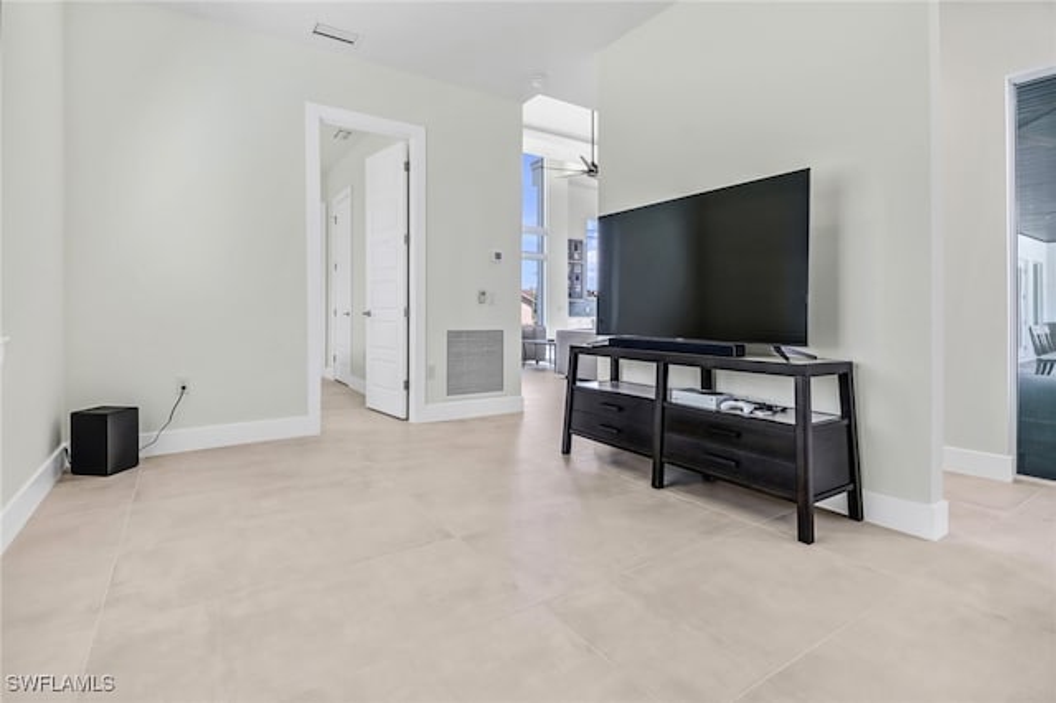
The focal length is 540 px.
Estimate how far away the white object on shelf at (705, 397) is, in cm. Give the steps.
Edges: (671, 390), (732, 399)
Actual size: about 30.4 cm
Apparent size = sqrt((732 - 671)^2 + (399 - 390)^2) = 62 px
Depth = focal length * actual size / apparent size = 540 * 30.4 / 62 = 264.8 cm
